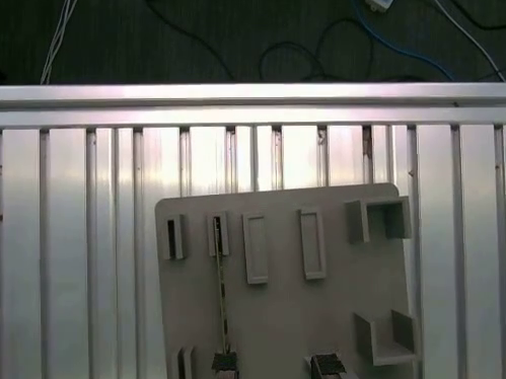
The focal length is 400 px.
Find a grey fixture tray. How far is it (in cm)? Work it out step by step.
Pixel: (313, 258)
Endpoints: (164, 328), (407, 311)
Apparent span = sqrt((407 - 164)^2 + (328 - 311)^2) = 244 px
Real span ≈ 20.4 cm
Distance from the camera = focal length * real span / apparent span = 400 * 20.4 / 244 = 33.4 cm
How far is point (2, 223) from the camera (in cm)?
34.1
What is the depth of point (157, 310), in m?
0.339
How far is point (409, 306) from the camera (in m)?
0.347
